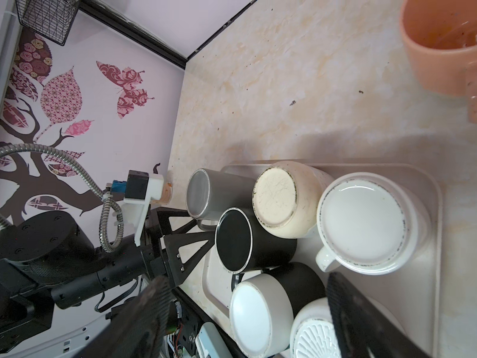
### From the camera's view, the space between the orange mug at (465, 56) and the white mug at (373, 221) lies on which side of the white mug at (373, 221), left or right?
right

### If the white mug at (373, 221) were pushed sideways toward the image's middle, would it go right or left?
left

